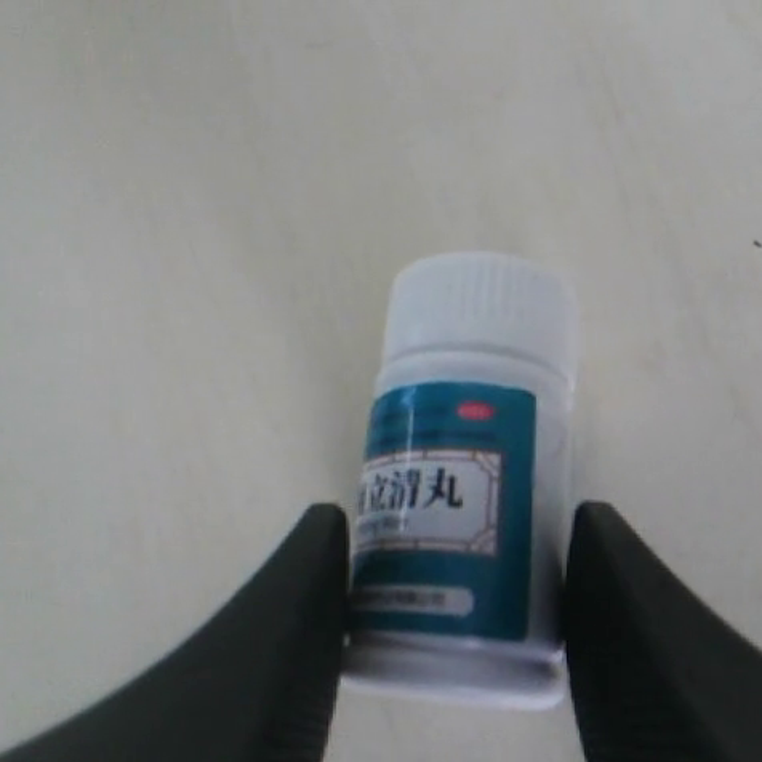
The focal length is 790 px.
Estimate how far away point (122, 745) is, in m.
0.061
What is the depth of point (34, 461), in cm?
18.6
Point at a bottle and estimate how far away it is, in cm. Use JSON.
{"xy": [461, 503], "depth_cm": 10.6}
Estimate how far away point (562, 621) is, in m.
0.111
